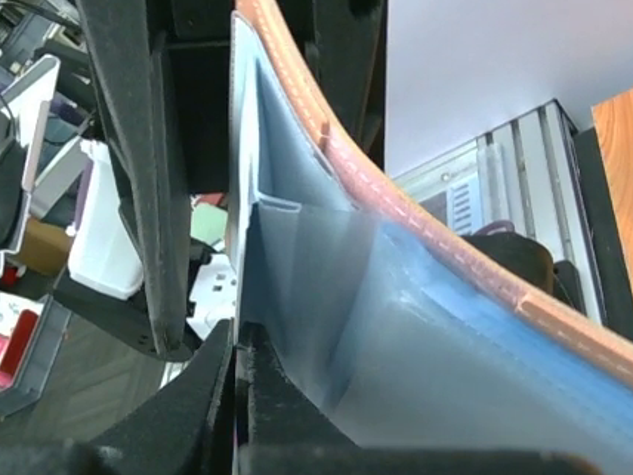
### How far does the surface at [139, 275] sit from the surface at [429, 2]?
0.375 m

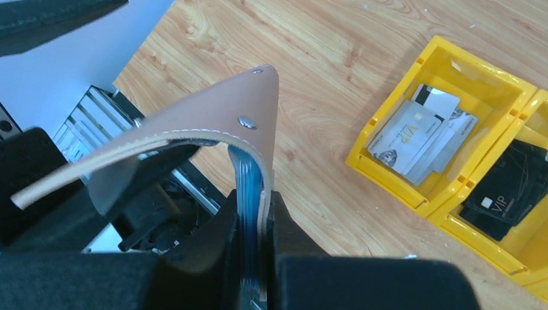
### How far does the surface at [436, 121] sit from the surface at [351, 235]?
0.187 m

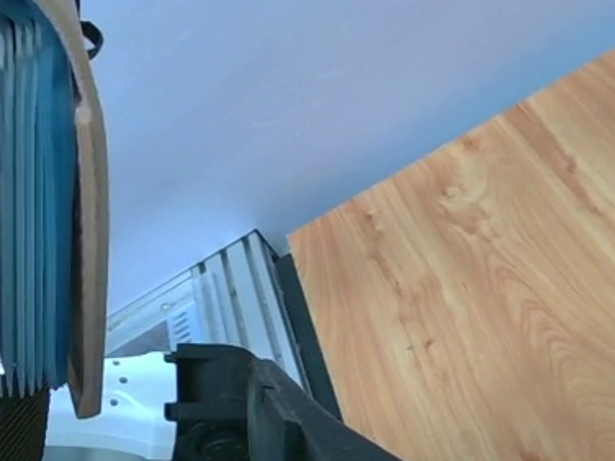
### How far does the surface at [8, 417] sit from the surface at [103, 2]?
0.577 m

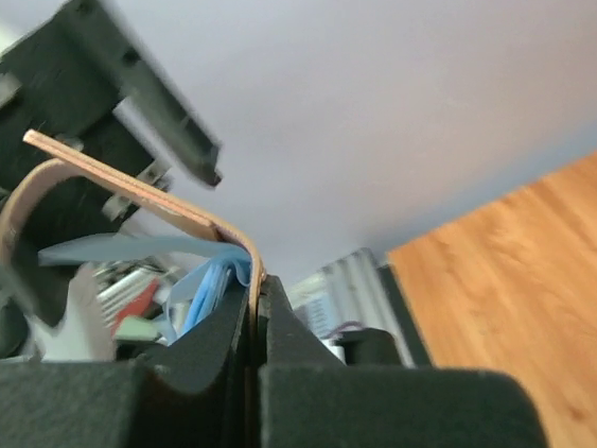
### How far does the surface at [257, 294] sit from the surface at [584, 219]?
0.646 m

